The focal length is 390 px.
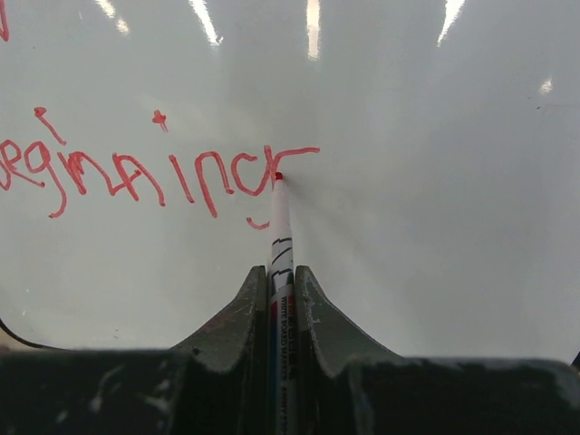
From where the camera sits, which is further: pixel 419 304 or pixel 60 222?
pixel 60 222

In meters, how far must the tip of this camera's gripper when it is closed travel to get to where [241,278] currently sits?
0.089

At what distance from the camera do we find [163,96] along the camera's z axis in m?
0.175

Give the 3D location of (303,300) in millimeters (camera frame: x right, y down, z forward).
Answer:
(3, 22, 103)

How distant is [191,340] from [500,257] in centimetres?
15.8

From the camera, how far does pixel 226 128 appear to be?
17.7 cm

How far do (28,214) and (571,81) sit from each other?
0.286 metres

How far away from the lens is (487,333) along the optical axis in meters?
0.211

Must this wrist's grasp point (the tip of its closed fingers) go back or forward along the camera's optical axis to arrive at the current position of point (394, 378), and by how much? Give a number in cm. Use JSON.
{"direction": "back", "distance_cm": 11.6}

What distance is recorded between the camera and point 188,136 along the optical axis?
18.4 centimetres

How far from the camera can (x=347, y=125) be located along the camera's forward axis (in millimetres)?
163

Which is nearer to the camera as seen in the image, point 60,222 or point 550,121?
point 550,121

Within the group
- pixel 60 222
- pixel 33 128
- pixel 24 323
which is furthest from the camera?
pixel 24 323

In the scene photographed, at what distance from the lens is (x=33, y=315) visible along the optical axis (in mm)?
313

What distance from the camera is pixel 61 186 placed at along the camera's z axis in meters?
0.222

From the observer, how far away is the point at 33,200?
23.4cm

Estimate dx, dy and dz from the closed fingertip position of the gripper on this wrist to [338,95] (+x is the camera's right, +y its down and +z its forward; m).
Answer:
(0.021, -0.070, 0.008)

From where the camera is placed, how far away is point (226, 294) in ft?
0.798

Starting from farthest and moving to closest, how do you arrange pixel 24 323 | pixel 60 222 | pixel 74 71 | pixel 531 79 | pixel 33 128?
pixel 24 323, pixel 60 222, pixel 33 128, pixel 74 71, pixel 531 79

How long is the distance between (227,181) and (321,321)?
0.118 m

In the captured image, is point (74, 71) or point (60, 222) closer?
point (74, 71)

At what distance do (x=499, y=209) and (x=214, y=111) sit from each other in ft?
0.434

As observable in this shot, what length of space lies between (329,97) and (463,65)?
5.1cm

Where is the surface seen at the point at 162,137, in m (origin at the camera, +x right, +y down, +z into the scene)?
(-0.061, -0.038, 0.188)

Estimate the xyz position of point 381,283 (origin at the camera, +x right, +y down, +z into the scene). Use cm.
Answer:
(4.9, 3.5, 20.8)

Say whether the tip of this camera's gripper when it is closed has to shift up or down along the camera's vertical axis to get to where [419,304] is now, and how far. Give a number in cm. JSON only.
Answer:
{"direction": "down", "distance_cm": 2.6}

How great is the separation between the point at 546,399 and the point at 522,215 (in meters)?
0.159
